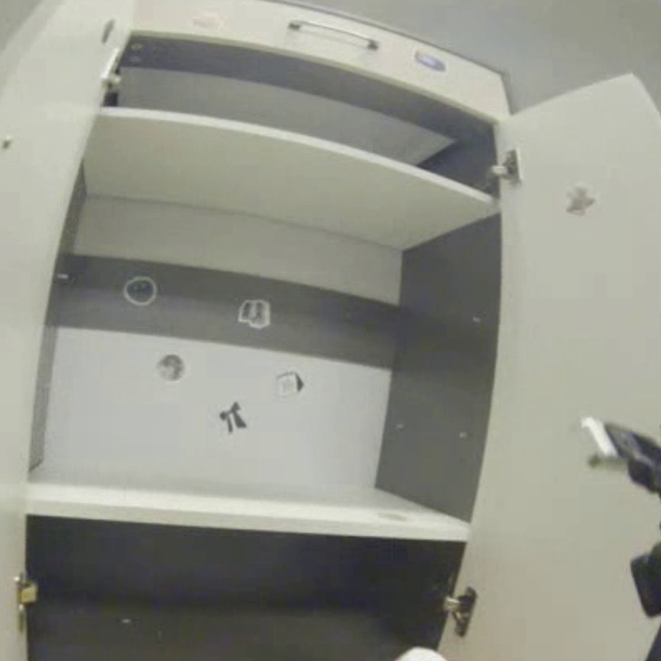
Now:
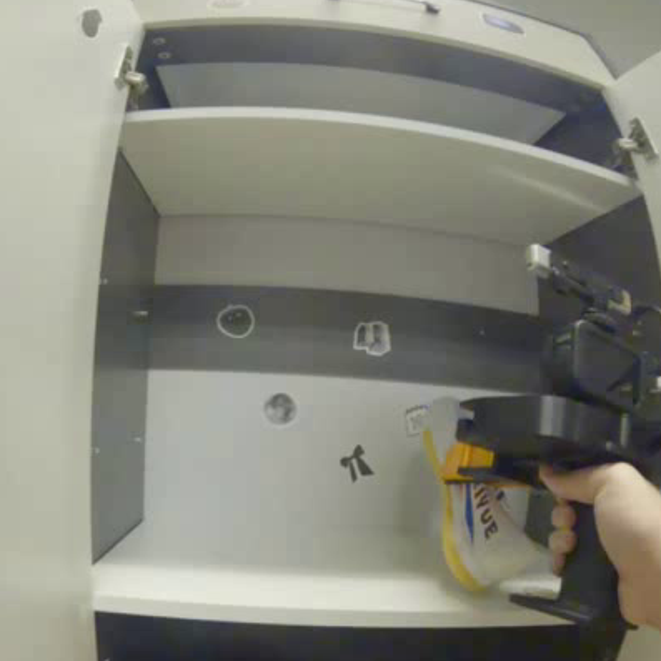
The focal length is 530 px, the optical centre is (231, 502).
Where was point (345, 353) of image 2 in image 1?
[230, 325]
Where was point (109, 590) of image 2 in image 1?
[41, 496]
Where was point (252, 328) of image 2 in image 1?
[153, 298]
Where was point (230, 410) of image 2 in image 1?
[128, 365]
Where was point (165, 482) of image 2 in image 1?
[67, 426]
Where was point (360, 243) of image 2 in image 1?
[254, 234]
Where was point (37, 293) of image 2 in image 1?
[32, 243]
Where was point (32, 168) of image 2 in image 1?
[48, 147]
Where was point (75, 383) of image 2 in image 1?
[36, 320]
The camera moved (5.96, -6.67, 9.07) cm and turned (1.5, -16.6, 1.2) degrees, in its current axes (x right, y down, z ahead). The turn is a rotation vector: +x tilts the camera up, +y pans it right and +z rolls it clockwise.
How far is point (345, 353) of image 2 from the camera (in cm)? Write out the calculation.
Same point in image 1: (230, 325)
Lens distortion: too large to triangulate
Depth by eye: about 58.0 cm
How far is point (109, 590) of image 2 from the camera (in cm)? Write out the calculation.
Same point in image 1: (41, 496)
Lens distortion: too large to triangulate
Depth by eye: about 39.6 cm
